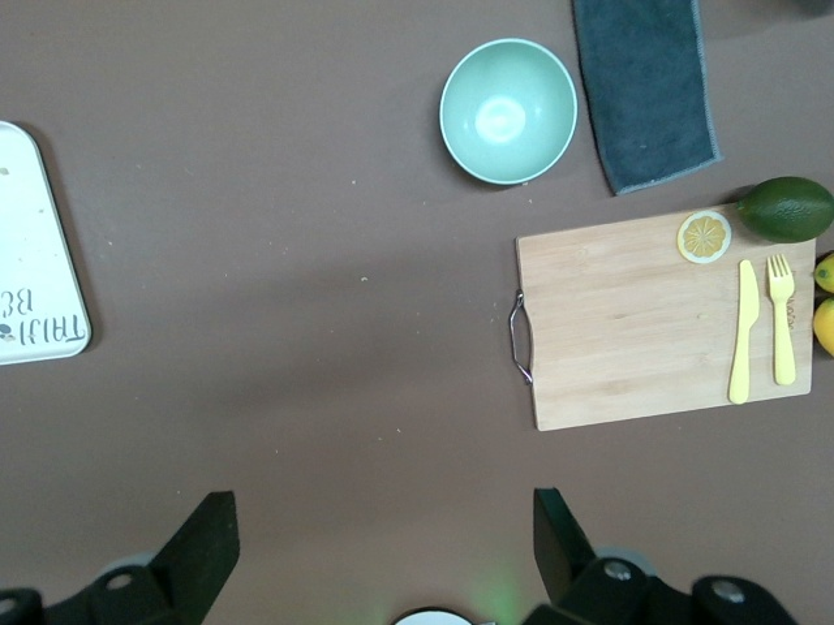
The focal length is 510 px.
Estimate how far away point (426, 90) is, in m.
0.528
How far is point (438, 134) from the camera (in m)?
0.539
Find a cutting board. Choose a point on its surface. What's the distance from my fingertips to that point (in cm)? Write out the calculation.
Where the fingertips would meet: pixel (386, 497), depth: about 16.4 cm
Cutting board: pixel (650, 319), depth: about 57.5 cm
Forward = object depth - fingertip depth = 57.5 - 16.4 = 41.1 cm
Right of the fingertips: about 27.5 cm
Down from the fingertips: about -5.4 cm
Total distance = sqrt(forward^2 + right^2 + down^2) = sqrt(41.1^2 + 27.5^2 + (-5.4)^2) = 49.7 cm
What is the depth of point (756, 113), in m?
0.531
